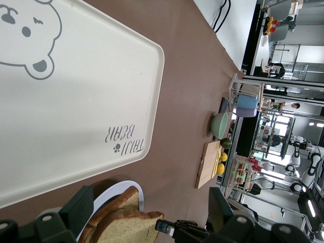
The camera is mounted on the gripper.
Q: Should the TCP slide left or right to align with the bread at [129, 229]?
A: Left, as far as I can tell.
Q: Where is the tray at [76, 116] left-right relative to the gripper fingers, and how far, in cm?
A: Something like 12.4 centimetres to the left.
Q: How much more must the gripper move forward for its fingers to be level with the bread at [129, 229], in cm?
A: 22.0 centimetres from the fingertips.
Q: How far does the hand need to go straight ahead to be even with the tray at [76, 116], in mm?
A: Around 143 millimetres to go.
